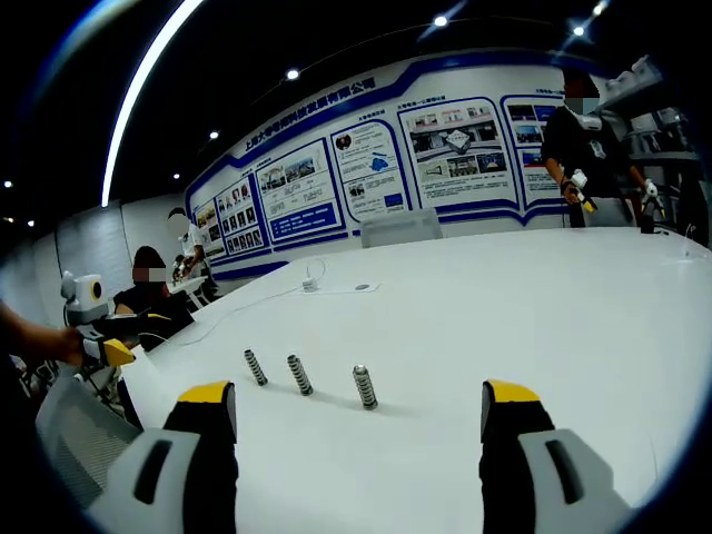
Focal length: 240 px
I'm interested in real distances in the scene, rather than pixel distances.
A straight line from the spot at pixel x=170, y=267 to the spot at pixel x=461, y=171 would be 5.1 meters long.
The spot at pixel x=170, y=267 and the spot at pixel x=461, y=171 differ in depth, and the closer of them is the spot at pixel x=461, y=171.
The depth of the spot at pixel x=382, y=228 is 1.2 meters.
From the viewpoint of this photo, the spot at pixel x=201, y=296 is 2.2 meters away.
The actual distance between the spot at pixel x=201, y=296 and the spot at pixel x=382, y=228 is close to 2.1 meters.
